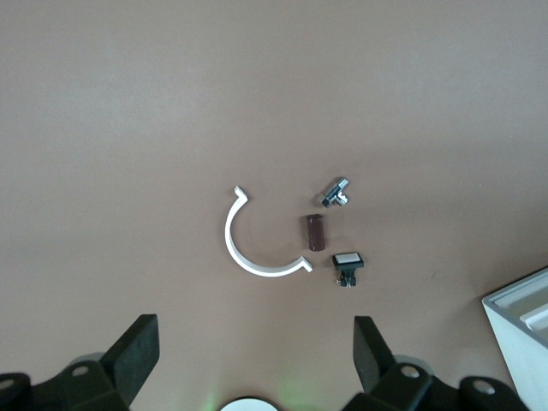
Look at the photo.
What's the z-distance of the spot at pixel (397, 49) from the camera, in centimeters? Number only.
53.3
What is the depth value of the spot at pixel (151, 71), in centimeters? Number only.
52.4
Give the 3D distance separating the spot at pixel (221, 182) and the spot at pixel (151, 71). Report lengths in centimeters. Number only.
20.8
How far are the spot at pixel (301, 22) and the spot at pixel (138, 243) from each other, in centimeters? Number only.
46.3
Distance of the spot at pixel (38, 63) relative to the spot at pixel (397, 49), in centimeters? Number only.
56.8
